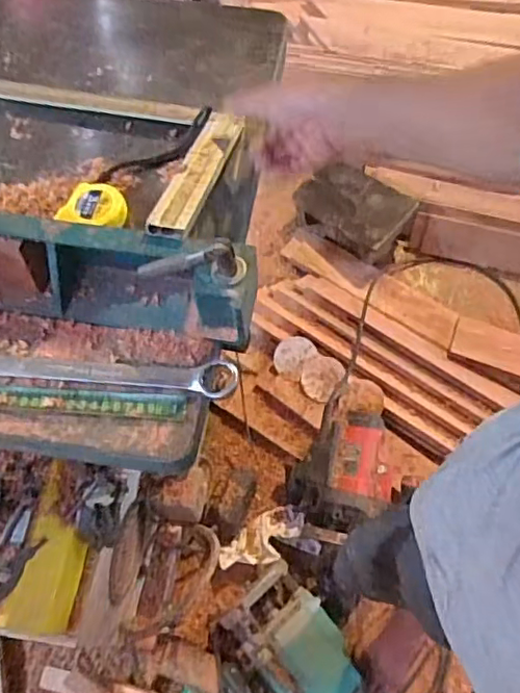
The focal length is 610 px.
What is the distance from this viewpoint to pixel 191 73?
711 millimetres

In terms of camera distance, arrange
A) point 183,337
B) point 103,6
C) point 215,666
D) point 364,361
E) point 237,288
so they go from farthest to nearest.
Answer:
point 364,361 → point 215,666 → point 103,6 → point 183,337 → point 237,288

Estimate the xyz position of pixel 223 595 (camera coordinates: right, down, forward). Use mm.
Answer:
(-72, 491, 1225)

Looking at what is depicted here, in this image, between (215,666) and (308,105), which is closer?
(308,105)

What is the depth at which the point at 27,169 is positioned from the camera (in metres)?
0.65

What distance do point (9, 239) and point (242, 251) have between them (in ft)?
0.66

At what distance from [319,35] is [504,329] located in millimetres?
1056

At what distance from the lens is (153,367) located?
0.54 meters

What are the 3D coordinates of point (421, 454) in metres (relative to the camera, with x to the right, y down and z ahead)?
(0.340, 0.224, 1.282)

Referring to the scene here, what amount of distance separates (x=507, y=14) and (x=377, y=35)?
0.47m

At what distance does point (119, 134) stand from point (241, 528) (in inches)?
33.56

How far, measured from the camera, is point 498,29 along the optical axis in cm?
191.6

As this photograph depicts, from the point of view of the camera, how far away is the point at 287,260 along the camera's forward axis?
1529mm

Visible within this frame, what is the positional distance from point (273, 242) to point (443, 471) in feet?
3.88

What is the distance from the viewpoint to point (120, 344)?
0.56 meters

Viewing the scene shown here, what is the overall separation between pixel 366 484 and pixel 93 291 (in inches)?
30.46

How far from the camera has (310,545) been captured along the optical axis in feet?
4.10

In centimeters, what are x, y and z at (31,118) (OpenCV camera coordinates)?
(-24.7, -24.8, 66.4)

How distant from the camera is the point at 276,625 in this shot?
3.593 ft

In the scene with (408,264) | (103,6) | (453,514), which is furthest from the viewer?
(408,264)

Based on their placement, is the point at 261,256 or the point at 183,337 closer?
the point at 183,337

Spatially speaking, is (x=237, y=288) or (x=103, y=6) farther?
(x=103, y=6)

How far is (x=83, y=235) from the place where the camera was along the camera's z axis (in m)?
0.52
